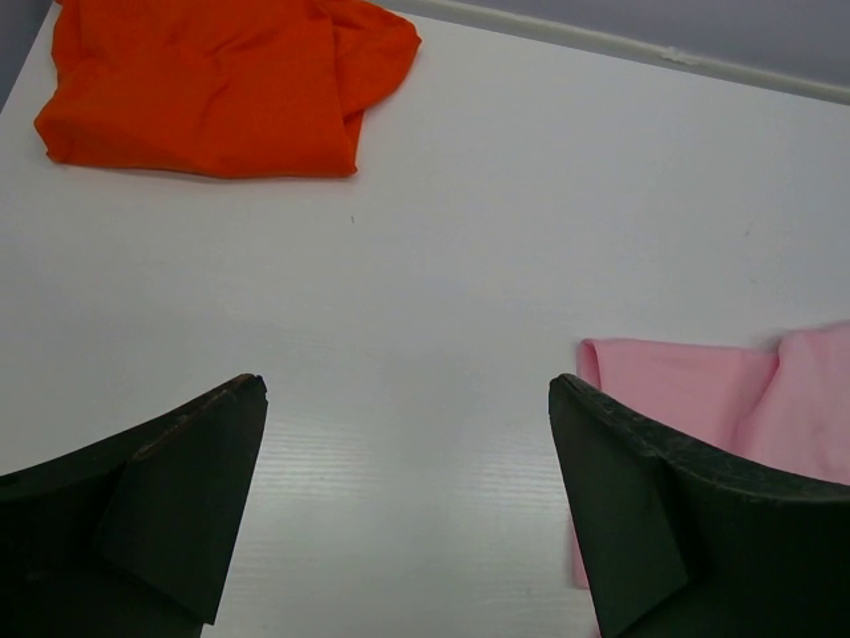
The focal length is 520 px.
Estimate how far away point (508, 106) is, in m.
0.483
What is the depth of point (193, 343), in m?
0.360
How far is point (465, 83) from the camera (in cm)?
48.4
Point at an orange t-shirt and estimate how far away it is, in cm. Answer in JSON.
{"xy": [207, 87], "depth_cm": 40.1}
